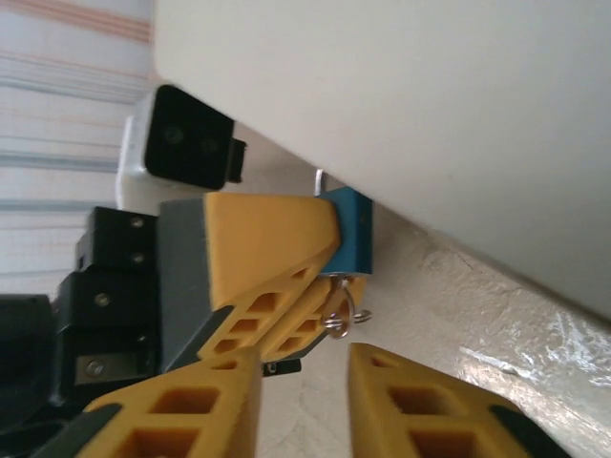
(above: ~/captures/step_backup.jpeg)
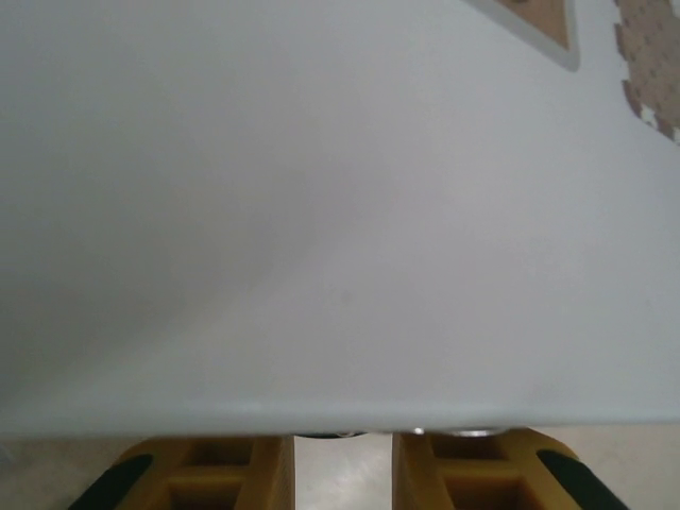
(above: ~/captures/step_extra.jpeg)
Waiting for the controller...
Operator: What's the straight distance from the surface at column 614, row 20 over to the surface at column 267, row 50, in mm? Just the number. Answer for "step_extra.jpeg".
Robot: 64
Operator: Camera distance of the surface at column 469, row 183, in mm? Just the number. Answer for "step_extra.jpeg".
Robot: 46
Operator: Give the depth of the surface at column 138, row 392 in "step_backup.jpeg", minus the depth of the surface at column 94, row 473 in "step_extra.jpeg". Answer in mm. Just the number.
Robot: -26
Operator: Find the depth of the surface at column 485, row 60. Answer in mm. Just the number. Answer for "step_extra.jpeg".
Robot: 52
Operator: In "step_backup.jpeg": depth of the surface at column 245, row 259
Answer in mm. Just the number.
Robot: 98
